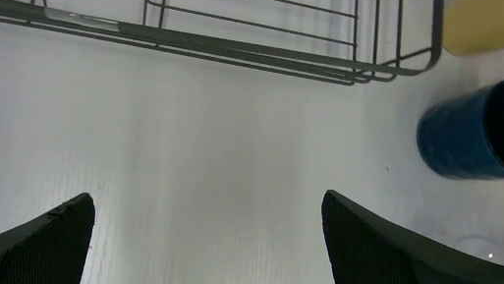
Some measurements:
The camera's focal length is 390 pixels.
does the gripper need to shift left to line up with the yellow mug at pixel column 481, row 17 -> no
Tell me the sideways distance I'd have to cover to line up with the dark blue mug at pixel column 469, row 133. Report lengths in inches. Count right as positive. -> +9.1
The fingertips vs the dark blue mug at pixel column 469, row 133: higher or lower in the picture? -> lower
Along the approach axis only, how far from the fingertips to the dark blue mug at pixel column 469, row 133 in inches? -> 5.7
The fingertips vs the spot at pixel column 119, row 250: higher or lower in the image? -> higher
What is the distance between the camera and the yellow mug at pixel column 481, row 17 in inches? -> 14.3
